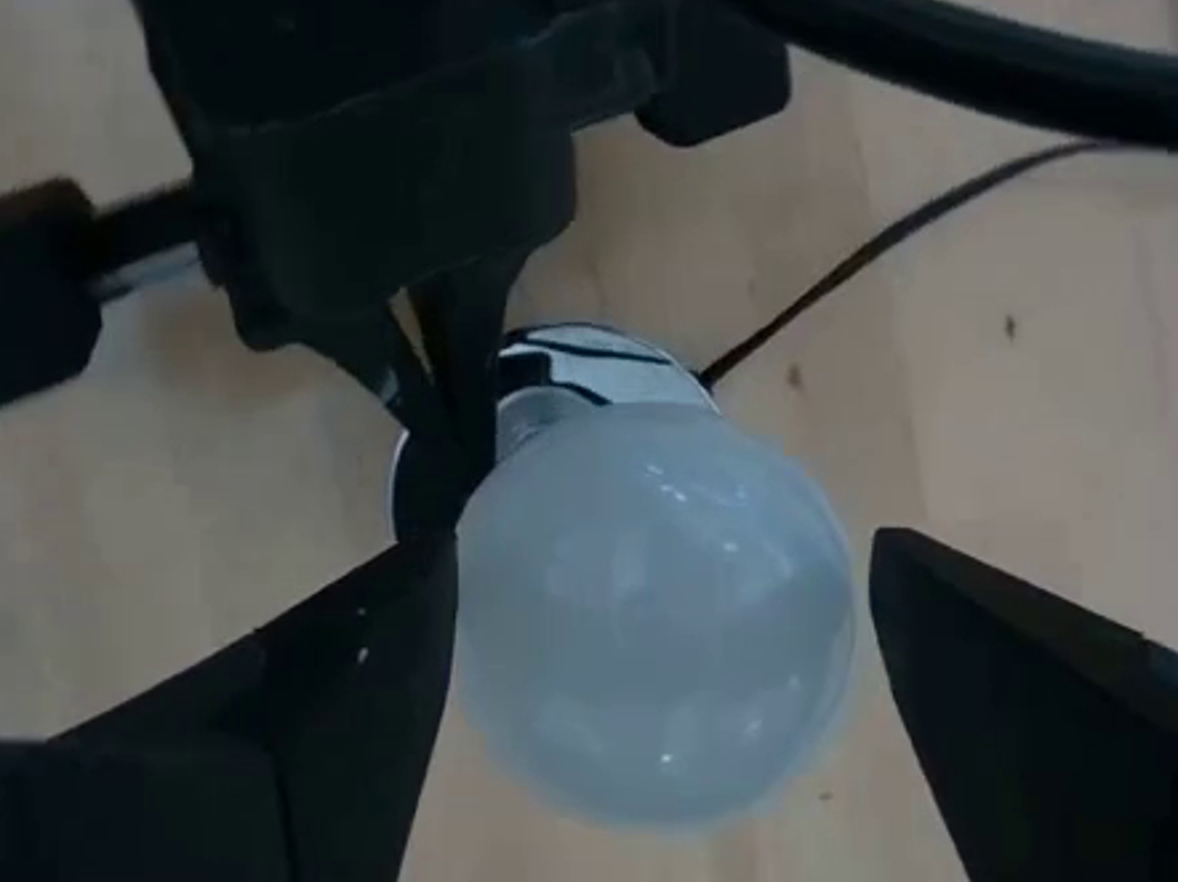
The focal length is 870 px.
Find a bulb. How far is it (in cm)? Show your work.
Location: (656, 584)
Opposite edges: (655, 406), (655, 827)
Apparent size = 827 − 406 = 421 px
Actual size ≈ 5.7 cm
Depth = focal length × actual size ÷ apparent size = 870 × 5.7 ÷ 421 = 11.8 cm
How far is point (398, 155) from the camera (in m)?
0.115
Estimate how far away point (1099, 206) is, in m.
0.263
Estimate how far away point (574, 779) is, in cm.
11.5
